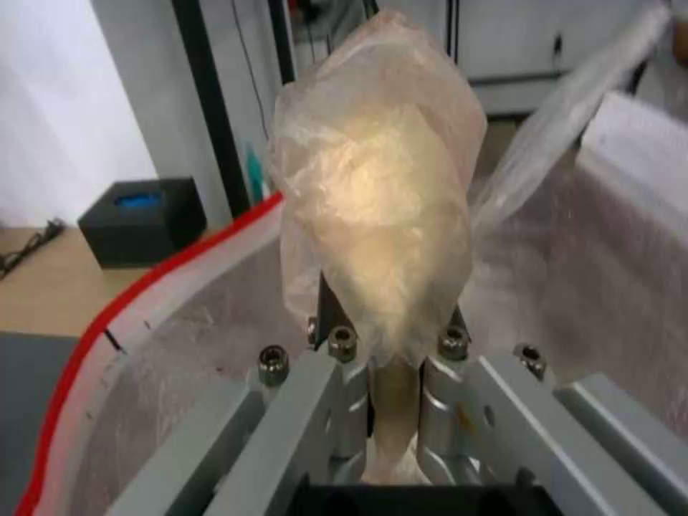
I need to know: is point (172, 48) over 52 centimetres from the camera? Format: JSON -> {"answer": true}
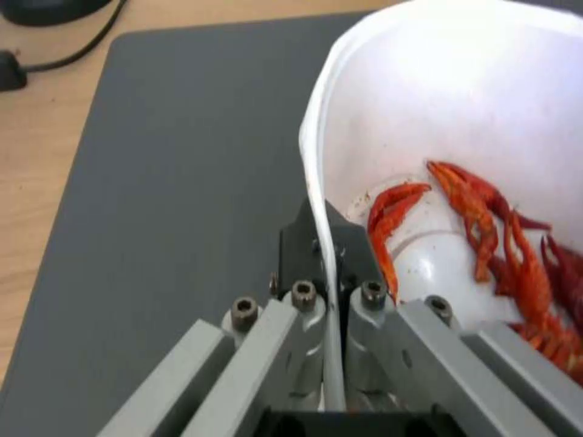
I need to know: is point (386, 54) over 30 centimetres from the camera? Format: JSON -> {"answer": false}
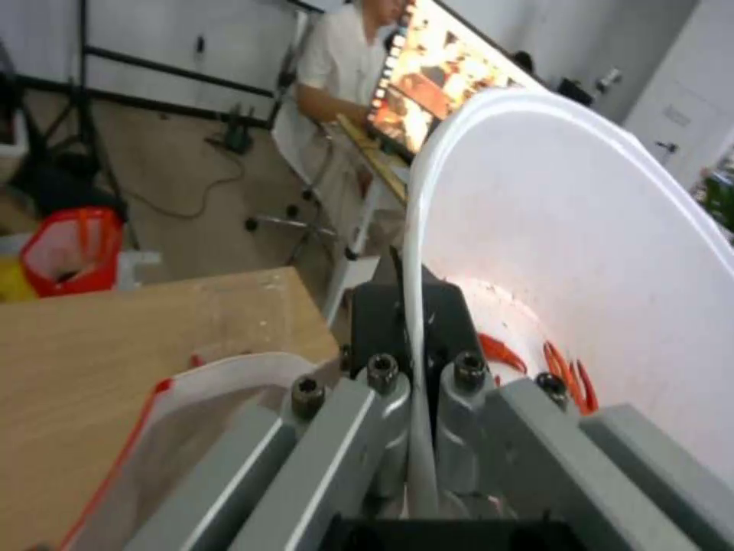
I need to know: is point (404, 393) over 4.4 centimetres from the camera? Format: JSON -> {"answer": true}
